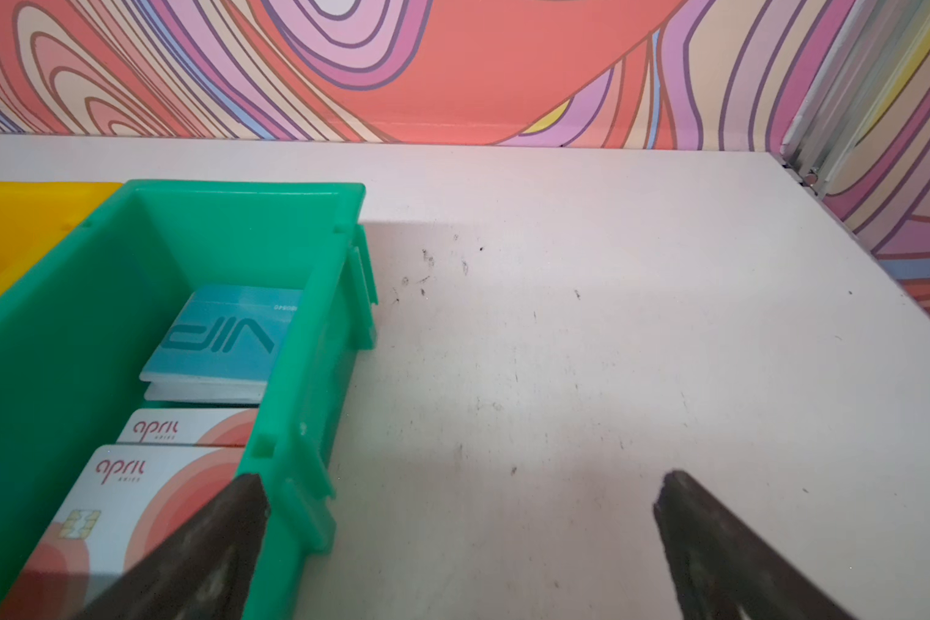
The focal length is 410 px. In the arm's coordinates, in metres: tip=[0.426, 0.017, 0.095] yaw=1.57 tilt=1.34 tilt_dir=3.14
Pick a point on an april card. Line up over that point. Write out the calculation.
April card: at (151, 505)
Going straight down, the gripper lands at: (462, 601)
Offset right in the image ≈ -0.116 m
Offset up in the image ≈ 0.025 m
Image right, in the arm's axes = (cos(yaw), sin(yaw)) = (cos(1.57), sin(1.57)) = (0.001, 1.000)
Image up, in the arm's axes = (-sin(yaw), cos(yaw)) = (-1.000, 0.001)
Move = offset right × image right + offset up × image up = -0.116 × (0.001, 1.000) + 0.025 × (-1.000, 0.001) = (-0.025, -0.116) m
New position = tip + move = (0.426, 0.017) + (-0.025, -0.116) = (0.401, -0.099) m
Distance to move = √((-0.025)² + (-0.116)²) = 0.119 m
Lined up before moving (within 0.02 m)? 0.119 ≥ 0.02, so no
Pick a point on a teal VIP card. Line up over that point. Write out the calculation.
Teal VIP card: at (222, 337)
Going straight down, the gripper lands at: (462, 601)
Offset right in the image ≈ -0.117 m
Offset up in the image ≈ 0.096 m
Image right, in the arm's axes = (cos(yaw), sin(yaw)) = (cos(1.57), sin(1.57)) = (0.001, 1.000)
Image up, in the arm's axes = (-sin(yaw), cos(yaw)) = (-1.000, 0.001)
Move = offset right × image right + offset up × image up = -0.117 × (0.001, 1.000) + 0.096 × (-1.000, 0.001) = (-0.096, -0.117) m
New position = tip + move = (0.426, 0.017) + (-0.096, -0.117) = (0.330, -0.100) m
Distance to move = √((-0.096)² + (-0.117)²) = 0.151 m
Lined up before moving (within 0.02 m)? 0.151 ≥ 0.02, so no
